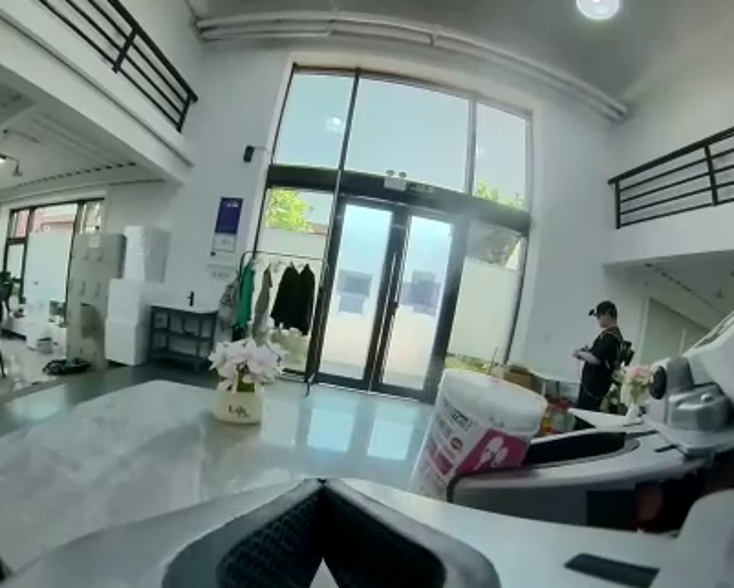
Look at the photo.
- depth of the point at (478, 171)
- Around 3.63m
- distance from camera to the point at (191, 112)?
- Around 3.06m
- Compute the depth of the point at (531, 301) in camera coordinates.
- Around 3.32m
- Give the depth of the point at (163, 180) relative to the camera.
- Around 2.98m
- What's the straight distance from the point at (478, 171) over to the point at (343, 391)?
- Around 3.36m
